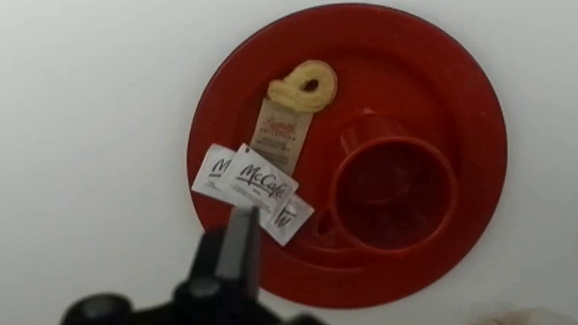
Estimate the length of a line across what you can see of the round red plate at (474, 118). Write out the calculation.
Actual span ~ 26.1 cm
Edge pixels: (239, 44), (459, 263)
Apparent span = sqrt((459 - 239)**2 + (263 - 44)**2) = 310 px
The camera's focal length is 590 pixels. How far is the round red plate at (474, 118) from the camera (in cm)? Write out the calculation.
Depth = focal length * actual span / apparent span = 590 * 26.1 / 310 = 49.7 cm
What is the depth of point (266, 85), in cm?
46.1
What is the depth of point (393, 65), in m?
0.461
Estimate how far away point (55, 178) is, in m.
0.498
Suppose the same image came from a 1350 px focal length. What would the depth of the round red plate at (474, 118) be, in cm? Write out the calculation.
Depth = focal length * actual span / apparent span = 1350 * 26.1 / 310 = 113.7 cm
